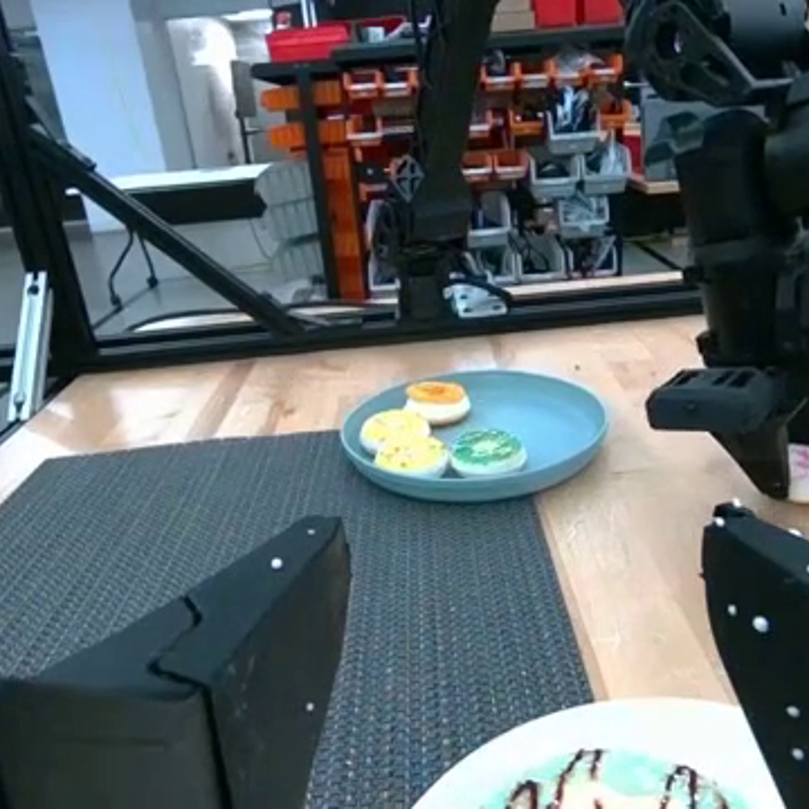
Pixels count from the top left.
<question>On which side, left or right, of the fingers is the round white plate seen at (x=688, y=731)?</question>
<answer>Right!</answer>
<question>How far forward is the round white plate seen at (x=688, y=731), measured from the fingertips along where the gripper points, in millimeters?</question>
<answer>Approx. 98 millimeters.</answer>
